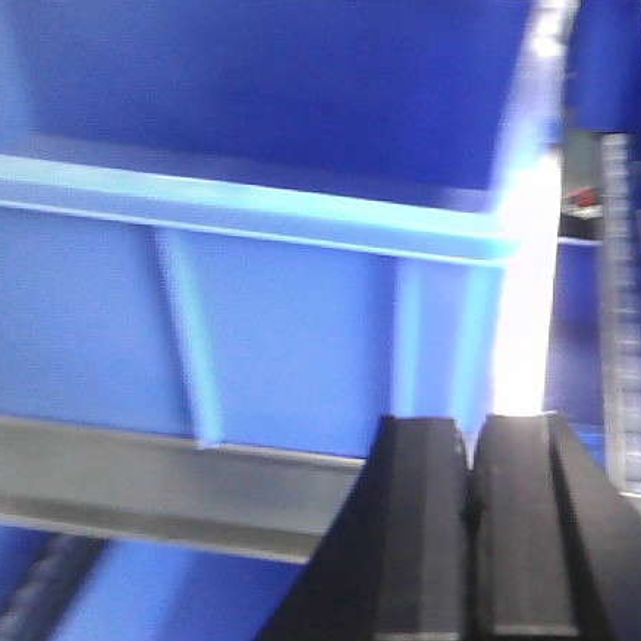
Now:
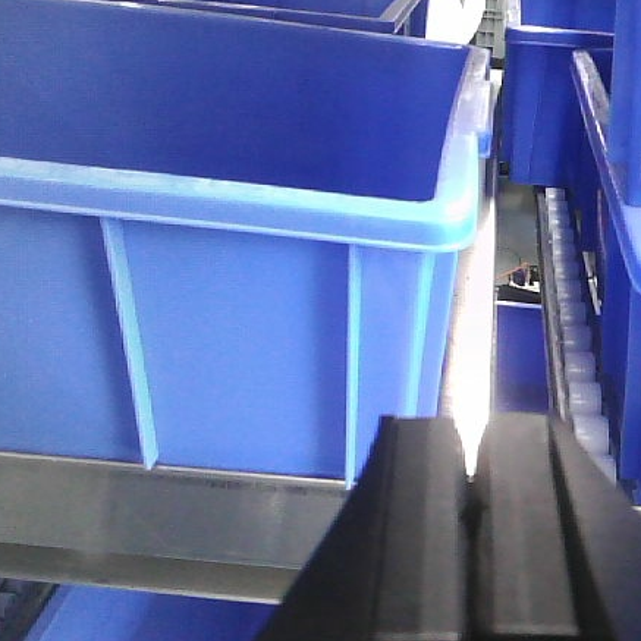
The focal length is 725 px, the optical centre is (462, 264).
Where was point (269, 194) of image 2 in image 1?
[323, 209]
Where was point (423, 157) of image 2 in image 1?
[479, 115]
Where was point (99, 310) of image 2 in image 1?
[161, 308]
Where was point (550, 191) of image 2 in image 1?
[616, 137]
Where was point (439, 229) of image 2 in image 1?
[488, 244]
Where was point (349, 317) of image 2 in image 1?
[403, 324]
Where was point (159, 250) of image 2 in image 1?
[216, 256]
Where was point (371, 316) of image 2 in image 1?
[425, 322]
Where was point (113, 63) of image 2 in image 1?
[167, 17]
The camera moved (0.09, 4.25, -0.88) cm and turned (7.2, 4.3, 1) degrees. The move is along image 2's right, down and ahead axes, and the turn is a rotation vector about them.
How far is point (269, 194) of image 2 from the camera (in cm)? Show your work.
In image 1: (323, 209)
Lens distortion: small
Without the rotation = (323, 209) rotated by (-7.2, -4.3, -1) degrees = (266, 303)
Shift in y = 303 − 194 = 109 px
Pixels from centre = 303 − 264 = 39 px
Depth = (focal length × move down − pixels from centre × move ahead) ÷ shift = (725 × 4.25 − 39 × (-0.88)) ÷ 109 = (3081.25 − (-34.32)) ÷ 109 = 3115.57 ÷ 109 = 28.6 cm
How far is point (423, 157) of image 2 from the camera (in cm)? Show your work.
In image 1: (479, 115)
Lens distortion: small
Without the rotation = (479, 115) rotated by (-7.2, -4.3, -1) degrees = (423, 208)
Shift in y = 208 − 157 = 51 px
Pixels from centre = 208 − 264 = -56 px
Depth = (focal length × move down − pixels from centre × move ahead) ÷ shift = (725 × 4.25 − (-56) × (-0.88)) ÷ 51 = (3081.25 − 49.28) ÷ 51 = 3031.97 ÷ 51 = 59.5 cm
